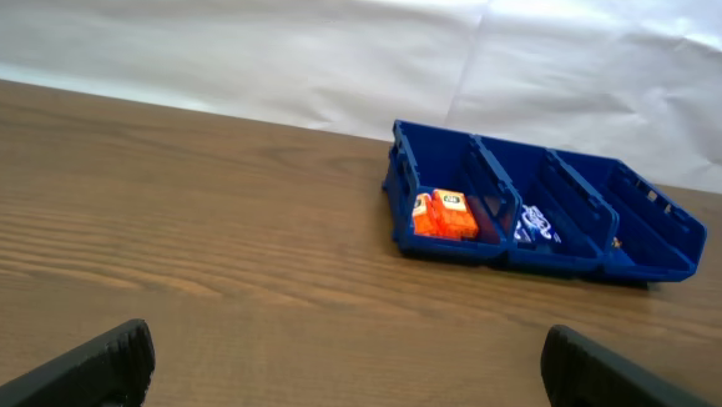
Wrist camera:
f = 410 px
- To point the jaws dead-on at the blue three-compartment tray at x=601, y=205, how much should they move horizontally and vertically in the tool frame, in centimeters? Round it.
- right 24 cm, down 11 cm
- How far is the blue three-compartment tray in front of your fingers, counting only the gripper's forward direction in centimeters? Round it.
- 29 cm
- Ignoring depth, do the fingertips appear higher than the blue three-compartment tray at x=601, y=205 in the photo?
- no
